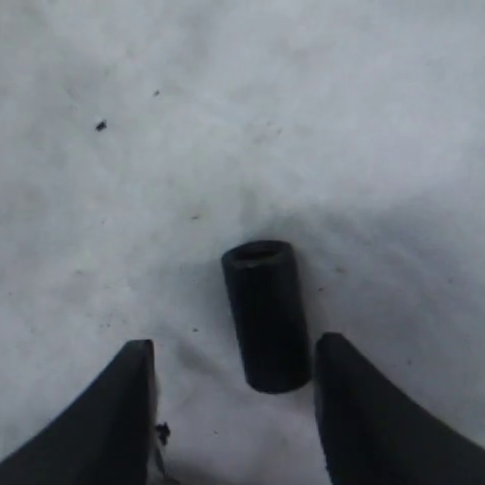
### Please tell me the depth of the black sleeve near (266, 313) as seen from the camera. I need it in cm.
12.3 cm

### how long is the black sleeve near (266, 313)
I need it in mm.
39 mm

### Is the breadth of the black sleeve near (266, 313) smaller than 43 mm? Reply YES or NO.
YES

